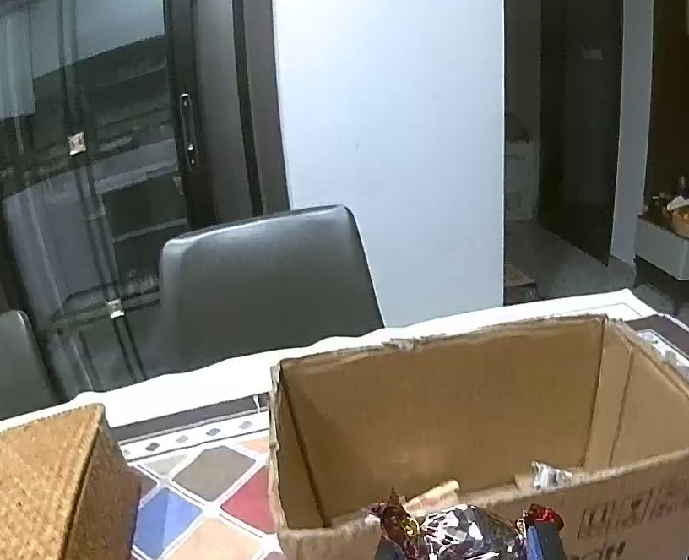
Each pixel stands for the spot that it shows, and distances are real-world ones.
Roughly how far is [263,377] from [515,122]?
10.916 feet

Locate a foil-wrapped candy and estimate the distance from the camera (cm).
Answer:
(463, 547), 9.7 cm

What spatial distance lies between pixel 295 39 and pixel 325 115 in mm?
224

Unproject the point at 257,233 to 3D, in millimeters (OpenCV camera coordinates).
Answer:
(-157, -87, 931)

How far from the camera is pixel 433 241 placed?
4.812ft

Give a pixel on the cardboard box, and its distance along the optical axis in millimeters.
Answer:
[500,455], 368 millimeters

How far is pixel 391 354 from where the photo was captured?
329 millimetres

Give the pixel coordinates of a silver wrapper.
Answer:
[550, 476]

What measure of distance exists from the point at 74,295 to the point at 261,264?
920 millimetres

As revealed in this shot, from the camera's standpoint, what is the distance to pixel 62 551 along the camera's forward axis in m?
0.28

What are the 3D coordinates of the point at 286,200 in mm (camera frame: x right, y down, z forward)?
(-159, -215, 1384)

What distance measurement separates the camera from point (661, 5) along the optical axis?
193.5 centimetres

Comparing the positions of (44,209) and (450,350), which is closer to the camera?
(450,350)

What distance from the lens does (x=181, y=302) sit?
916mm

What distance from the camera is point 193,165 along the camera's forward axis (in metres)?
1.40

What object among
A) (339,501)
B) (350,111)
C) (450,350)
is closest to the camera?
(450,350)

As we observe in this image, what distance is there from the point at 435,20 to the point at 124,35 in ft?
2.74

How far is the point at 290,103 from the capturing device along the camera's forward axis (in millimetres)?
1290

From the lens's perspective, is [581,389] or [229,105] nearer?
[581,389]

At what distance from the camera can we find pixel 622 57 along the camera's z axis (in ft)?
7.60
